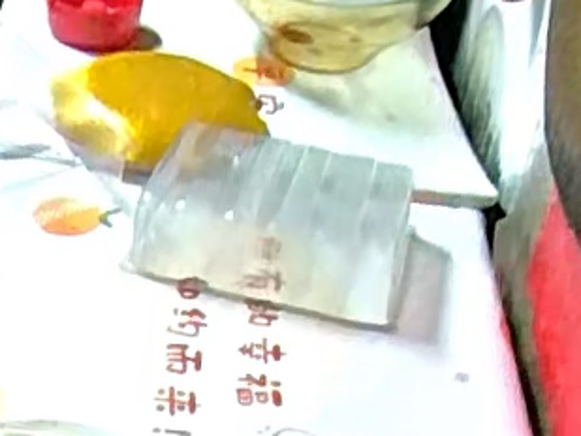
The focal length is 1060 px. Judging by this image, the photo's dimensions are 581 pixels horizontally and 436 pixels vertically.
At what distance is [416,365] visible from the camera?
2.429 ft

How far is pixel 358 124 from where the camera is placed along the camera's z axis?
3.460ft

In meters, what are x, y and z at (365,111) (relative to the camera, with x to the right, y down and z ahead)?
(0.072, -0.102, 1.059)

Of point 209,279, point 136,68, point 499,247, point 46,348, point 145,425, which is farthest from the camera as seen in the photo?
point 136,68

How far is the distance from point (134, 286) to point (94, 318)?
0.047 m

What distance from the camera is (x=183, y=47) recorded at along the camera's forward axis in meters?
1.074

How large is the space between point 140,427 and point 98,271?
0.179m

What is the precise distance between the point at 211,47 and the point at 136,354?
1.523 ft

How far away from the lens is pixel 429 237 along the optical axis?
0.881 metres

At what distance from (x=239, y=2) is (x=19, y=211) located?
0.339 m

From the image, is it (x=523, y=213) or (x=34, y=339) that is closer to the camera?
(x=34, y=339)

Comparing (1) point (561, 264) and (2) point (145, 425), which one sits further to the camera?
(1) point (561, 264)

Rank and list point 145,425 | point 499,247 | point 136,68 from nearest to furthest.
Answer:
1. point 145,425
2. point 499,247
3. point 136,68

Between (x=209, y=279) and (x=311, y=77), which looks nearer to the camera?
(x=209, y=279)

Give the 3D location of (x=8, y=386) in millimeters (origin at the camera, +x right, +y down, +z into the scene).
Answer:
(-184, 109, 676)

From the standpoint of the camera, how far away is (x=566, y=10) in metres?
0.643

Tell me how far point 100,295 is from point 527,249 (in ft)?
1.095

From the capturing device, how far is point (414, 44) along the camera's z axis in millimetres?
1065

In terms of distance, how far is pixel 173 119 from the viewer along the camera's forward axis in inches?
38.35

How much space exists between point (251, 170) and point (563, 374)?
28.5 centimetres

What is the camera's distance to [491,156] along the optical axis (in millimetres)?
1119

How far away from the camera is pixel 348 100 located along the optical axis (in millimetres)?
1049

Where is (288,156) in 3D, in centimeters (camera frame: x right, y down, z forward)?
(-0.2, -4.7, 84.8)
